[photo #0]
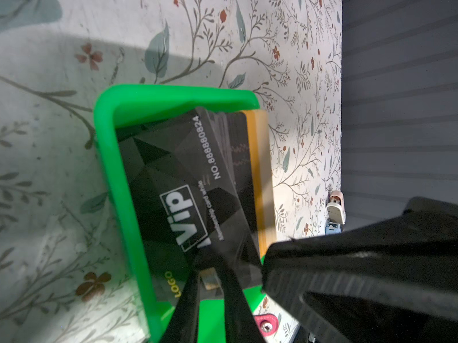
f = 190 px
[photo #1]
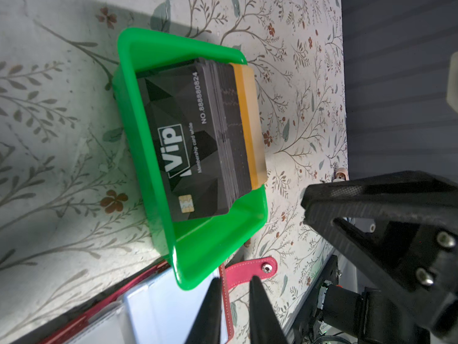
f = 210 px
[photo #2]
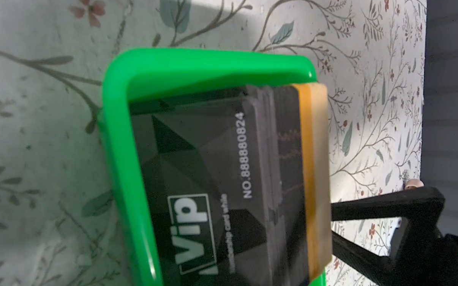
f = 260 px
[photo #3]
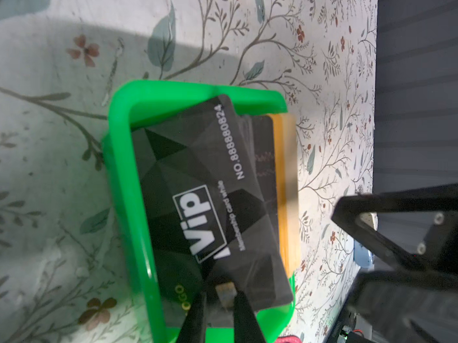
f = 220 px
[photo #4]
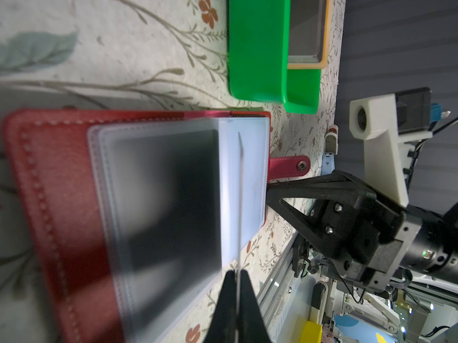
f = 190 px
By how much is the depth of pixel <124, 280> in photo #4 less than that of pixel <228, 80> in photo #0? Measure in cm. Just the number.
8.8
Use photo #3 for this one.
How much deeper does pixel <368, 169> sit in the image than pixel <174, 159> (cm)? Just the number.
38.4
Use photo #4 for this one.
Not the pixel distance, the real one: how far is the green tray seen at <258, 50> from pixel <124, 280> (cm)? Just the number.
11.8
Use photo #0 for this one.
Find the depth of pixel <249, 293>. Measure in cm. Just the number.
13.7
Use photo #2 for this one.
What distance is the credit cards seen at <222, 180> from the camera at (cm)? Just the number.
8.5
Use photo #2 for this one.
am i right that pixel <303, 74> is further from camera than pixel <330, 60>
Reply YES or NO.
NO
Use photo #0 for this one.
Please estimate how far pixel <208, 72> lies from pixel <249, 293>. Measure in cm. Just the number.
15.2
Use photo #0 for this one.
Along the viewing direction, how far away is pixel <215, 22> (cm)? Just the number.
14.6
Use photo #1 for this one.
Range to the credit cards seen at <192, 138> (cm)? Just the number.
12.6
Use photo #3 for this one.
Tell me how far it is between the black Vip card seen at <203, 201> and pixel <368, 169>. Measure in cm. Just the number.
48.2
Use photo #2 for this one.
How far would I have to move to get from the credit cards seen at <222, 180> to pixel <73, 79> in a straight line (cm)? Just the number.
6.0
